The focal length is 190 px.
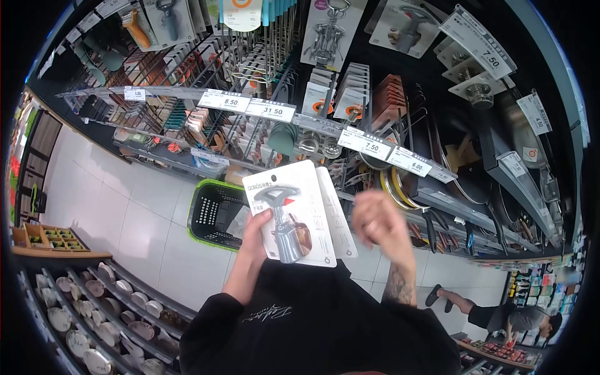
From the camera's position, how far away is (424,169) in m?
0.347

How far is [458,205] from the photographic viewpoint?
0.466 meters

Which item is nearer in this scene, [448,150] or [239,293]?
[239,293]

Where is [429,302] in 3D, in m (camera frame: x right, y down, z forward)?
(1.348, 1.171, 1.428)

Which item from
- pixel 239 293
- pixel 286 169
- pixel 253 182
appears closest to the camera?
pixel 286 169

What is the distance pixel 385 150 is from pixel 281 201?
0.217m

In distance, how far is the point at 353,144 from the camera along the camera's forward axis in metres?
0.340

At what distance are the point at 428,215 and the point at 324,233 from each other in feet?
1.970

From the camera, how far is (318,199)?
259 mm

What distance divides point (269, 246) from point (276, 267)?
127 millimetres

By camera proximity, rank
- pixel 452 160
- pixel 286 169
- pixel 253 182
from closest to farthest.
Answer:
pixel 286 169, pixel 253 182, pixel 452 160

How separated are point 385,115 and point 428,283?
2005 millimetres

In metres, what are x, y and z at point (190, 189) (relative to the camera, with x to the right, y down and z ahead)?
(-0.850, -0.010, 1.317)

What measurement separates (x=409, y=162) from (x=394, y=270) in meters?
0.217

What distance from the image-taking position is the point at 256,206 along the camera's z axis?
13.11 inches

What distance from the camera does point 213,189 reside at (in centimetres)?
122.6

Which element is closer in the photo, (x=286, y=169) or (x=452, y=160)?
(x=286, y=169)

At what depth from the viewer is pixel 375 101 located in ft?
1.734

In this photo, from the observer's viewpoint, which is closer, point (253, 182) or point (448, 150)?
point (253, 182)

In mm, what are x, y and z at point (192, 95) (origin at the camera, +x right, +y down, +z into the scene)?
(-230, -203, 327)

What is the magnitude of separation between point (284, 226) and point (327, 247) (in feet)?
0.238

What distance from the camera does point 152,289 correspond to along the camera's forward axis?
1.220 m

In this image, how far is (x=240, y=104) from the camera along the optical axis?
30.5 centimetres
